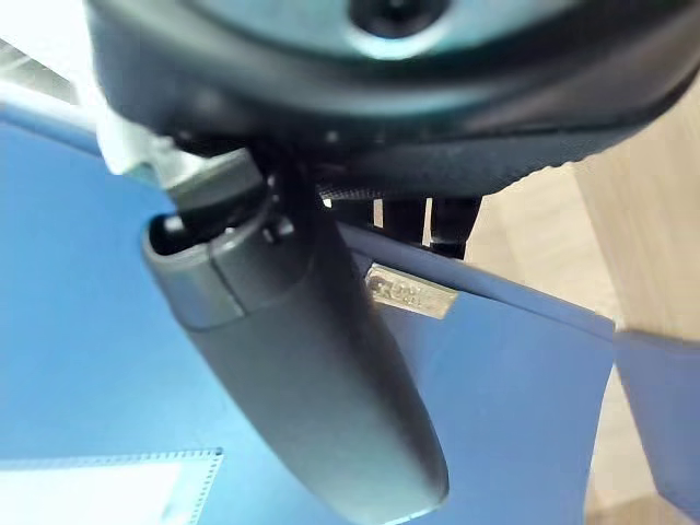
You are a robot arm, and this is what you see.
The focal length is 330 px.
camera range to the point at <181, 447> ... 3.7 inches
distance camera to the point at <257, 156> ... 2.1 inches
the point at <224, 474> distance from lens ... 3.9 inches
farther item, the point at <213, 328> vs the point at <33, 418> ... The point at <33, 418>
